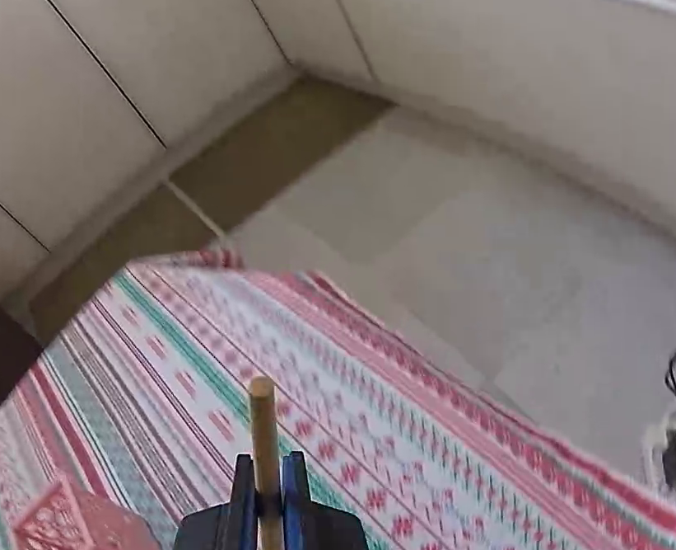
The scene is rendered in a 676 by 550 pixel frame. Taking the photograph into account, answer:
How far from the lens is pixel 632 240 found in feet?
2.27

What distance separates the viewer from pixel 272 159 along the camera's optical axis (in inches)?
46.08

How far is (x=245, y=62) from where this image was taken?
4.101ft

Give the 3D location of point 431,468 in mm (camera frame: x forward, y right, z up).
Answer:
(333, 68, -132)

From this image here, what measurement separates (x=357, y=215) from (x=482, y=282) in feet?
0.94

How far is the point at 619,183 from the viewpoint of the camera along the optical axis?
0.67 metres

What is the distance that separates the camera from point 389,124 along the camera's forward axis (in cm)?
108.9

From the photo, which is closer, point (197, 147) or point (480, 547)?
point (480, 547)

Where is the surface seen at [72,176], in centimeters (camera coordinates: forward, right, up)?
(112.0, -64.4, 26.4)

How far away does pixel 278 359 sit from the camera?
17.56 inches

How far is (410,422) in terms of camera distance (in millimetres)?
362

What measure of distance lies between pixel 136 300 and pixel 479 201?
581mm

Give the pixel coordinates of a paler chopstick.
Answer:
(265, 463)

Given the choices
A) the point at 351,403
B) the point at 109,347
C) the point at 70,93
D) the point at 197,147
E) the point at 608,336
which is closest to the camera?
the point at 351,403

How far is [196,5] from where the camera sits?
1093mm

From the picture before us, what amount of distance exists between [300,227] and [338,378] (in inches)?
23.44

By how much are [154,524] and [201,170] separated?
3.397 ft

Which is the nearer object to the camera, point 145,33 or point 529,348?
point 529,348
